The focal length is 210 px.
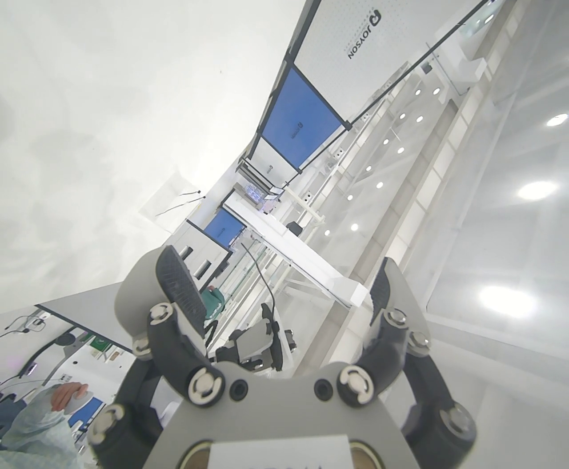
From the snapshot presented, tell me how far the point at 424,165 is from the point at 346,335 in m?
3.838

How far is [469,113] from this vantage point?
3.895m

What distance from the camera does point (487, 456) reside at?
204.0 centimetres

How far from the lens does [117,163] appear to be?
207 millimetres

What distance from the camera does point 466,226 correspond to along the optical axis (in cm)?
321.7

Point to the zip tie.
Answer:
(260, 276)

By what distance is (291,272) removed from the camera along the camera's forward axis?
16.641ft

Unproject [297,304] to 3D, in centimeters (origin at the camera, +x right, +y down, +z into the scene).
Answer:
(35.6, 130.1, 450.2)

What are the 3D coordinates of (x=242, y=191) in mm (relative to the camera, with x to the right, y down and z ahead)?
(-785, -1120, 3996)

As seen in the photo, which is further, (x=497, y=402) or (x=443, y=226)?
(x=443, y=226)

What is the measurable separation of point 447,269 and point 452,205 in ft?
4.027

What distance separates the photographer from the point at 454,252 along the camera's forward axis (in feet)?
10.457

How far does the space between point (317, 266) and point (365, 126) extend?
12.235 feet

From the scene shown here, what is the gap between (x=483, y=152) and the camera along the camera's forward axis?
3521mm

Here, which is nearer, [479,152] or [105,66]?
[105,66]

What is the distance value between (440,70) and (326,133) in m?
3.653

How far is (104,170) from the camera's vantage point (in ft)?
0.646

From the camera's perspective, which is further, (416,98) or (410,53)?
(416,98)
